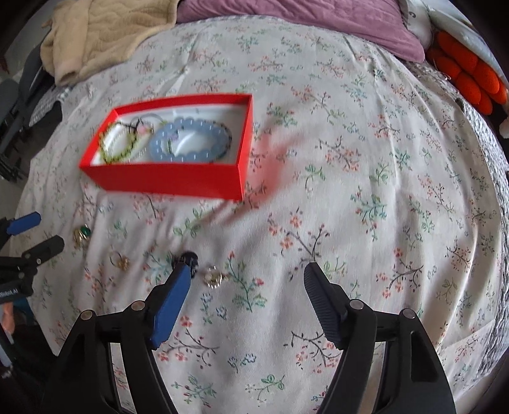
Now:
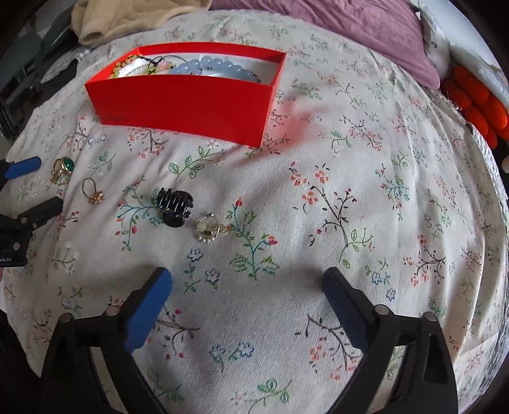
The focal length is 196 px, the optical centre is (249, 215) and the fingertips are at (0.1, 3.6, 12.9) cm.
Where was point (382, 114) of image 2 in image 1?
[362, 120]
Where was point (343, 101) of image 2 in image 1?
[320, 118]
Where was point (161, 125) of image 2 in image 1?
[157, 191]
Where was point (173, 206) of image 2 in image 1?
[184, 265]
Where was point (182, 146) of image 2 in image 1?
[179, 211]
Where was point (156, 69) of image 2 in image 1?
[137, 135]
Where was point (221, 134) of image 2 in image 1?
[209, 193]
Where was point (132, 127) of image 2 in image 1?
[132, 193]
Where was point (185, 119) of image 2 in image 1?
[176, 188]
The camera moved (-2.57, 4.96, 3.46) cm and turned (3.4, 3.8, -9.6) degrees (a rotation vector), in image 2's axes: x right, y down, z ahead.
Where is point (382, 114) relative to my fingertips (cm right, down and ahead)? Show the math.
Match in image 1: (362, 120)
Lens distortion: too large to triangulate
Estimated depth ~ 19.9 cm
Right of the camera ~ 18.5 cm
Down from the camera ~ -14.1 cm
Offset = (right, down, depth) - fingertips = (18.5, -14.1, 19.9) - (0.1, 3.6, 12.9) = (18.4, -17.7, 7.0) cm
Between the fingers? no
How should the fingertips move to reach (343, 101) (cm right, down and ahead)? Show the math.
Match in image 1: (320, 118)
Lens distortion: too large to triangulate
Estimated depth ~ 19.6 cm
Right of the camera ~ 11.9 cm
Down from the camera ~ -14.4 cm
Offset = (right, down, depth) - fingertips = (11.9, -14.4, 19.6) - (0.1, 3.6, 12.9) = (11.8, -18.0, 6.7) cm
Between the fingers? no
